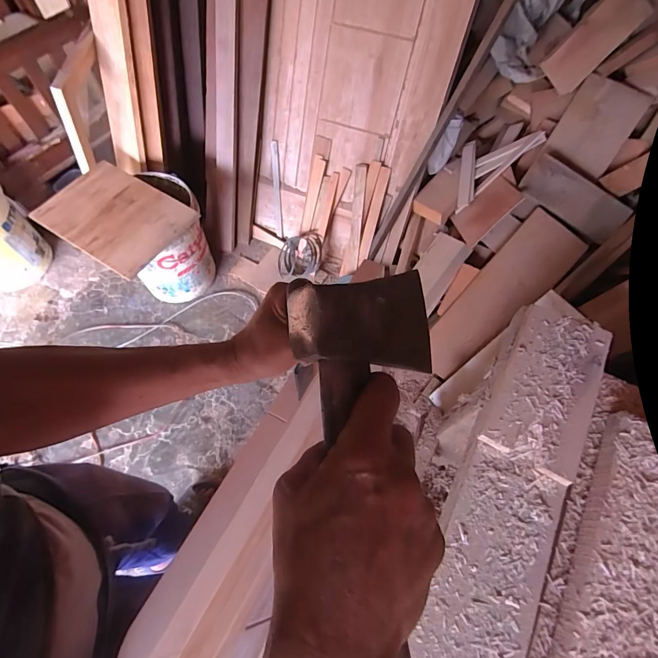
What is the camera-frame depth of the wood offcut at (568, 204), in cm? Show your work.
Opposite edges: (529, 168), (617, 229)
Real size across the line of sight: about 31.9 cm
Size in the image = sqrt((617 - 529)^2 + (229 - 168)^2) = 107 px
Focal length: about 380 px
Depth = focal length * real size / size in the image = 380 * 31.9 / 107 = 113.3 cm
